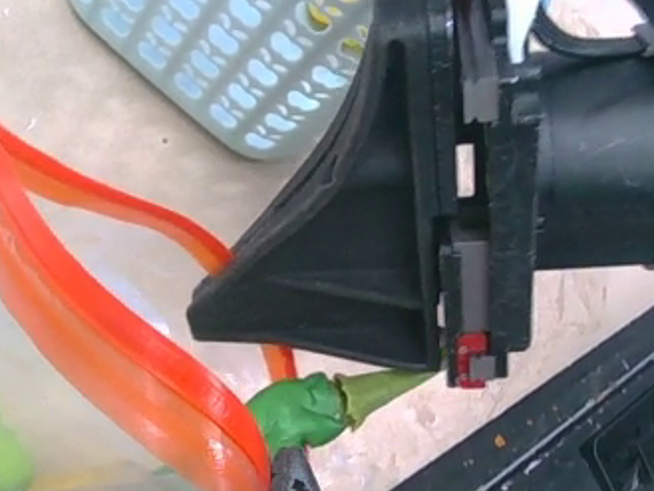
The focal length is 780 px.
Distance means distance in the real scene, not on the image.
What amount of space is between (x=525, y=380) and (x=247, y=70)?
264mm

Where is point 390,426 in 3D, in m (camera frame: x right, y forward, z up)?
(0.035, 0.418, -0.100)

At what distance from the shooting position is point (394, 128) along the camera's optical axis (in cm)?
18.6

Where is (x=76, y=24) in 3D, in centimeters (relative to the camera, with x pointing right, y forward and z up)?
(-12.6, 39.8, 10.9)

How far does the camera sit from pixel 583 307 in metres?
0.551

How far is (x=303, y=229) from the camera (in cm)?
20.9

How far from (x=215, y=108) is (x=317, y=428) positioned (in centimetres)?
23.0

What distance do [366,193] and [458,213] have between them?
0.024 m

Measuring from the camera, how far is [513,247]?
0.588 feet

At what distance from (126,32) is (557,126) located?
0.258 m

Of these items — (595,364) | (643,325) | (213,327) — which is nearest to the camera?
(213,327)

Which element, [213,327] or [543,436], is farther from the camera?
[543,436]

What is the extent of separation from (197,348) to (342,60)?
0.146m

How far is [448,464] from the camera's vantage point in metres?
0.430

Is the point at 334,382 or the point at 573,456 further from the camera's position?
the point at 573,456

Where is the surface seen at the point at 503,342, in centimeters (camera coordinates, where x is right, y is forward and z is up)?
(4.5, 19.6, -2.5)

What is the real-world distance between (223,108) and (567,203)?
23.9 centimetres

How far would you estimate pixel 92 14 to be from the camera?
1.255ft

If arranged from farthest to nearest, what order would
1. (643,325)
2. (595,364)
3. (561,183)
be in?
(643,325) → (595,364) → (561,183)

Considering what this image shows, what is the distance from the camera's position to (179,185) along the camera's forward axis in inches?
15.66

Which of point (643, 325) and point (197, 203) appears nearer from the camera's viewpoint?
point (197, 203)

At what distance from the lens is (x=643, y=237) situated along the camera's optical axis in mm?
186

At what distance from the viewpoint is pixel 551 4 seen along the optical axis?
2.161 ft
